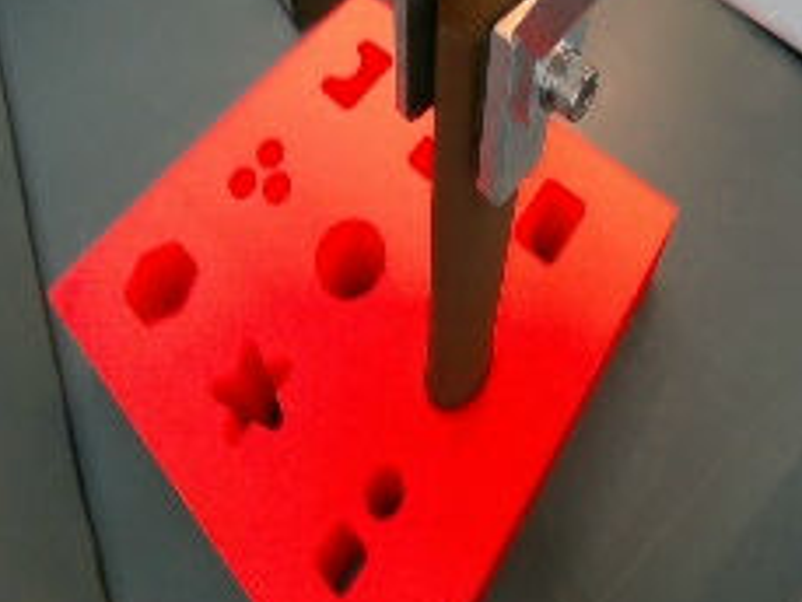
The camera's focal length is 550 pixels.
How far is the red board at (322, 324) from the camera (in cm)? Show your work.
Real size ≈ 23.3 cm
Edge pixels: (142, 202), (545, 475)
Size in pixels = sqrt((545 - 142)^2 + (475 - 202)^2) = 487 px
Distance from the camera = focal length * real size / size in pixels = 550 * 23.3 / 487 = 26.3 cm
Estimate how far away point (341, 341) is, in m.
0.256
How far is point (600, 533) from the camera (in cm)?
26.0
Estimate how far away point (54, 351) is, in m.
0.315
